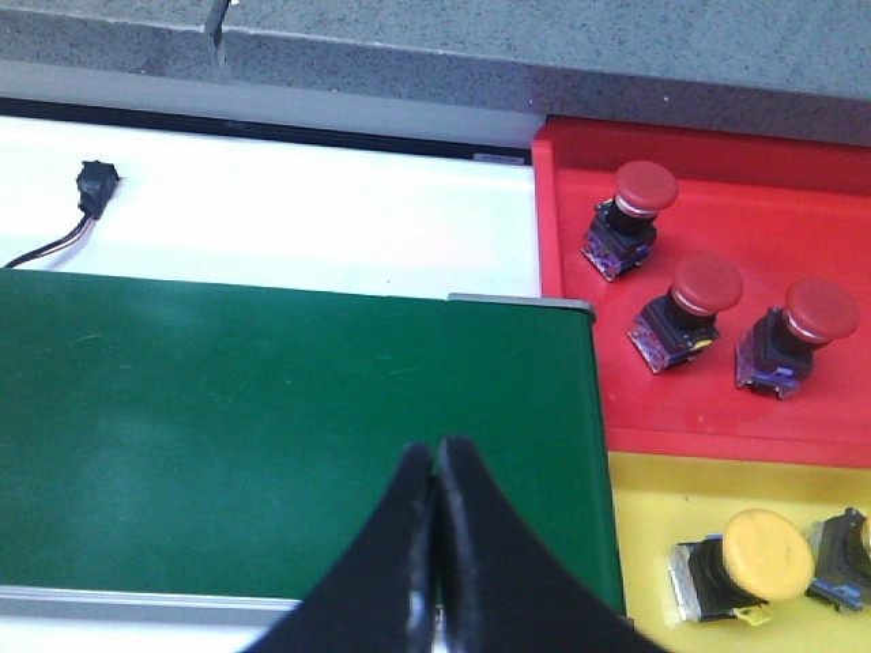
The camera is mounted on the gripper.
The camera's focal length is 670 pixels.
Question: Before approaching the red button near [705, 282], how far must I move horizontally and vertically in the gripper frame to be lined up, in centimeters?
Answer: 14.2 right and 4.1 down

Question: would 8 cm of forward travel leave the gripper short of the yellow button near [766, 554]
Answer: Yes

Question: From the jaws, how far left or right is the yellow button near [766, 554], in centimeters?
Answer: 13.7 right

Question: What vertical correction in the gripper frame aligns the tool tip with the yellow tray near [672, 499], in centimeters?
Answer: 15.7 down

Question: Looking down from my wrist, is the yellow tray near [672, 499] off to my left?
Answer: No

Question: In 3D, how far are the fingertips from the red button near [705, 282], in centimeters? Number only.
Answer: 28.6

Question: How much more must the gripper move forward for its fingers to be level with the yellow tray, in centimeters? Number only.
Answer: 21.5

